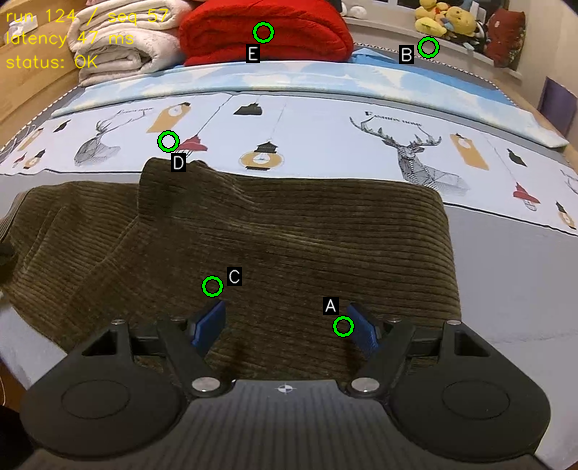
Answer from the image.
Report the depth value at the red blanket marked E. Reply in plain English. Somewhere near 64.2 centimeters.
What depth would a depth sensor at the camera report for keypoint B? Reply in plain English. About 90.8 centimeters from the camera.
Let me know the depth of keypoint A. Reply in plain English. It's 18.9 centimeters away.
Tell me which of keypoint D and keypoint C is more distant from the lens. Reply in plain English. Farther: keypoint D
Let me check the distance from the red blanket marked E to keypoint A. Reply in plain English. It comes to 84.6 centimeters.
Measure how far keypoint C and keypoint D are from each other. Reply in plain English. About 33.6 centimeters.
